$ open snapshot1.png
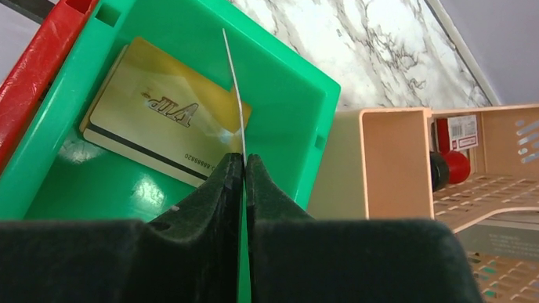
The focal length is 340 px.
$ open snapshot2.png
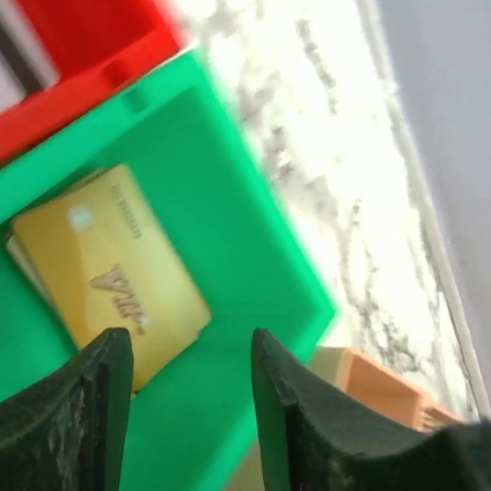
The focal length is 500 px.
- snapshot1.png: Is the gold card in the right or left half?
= left
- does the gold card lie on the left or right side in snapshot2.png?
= left
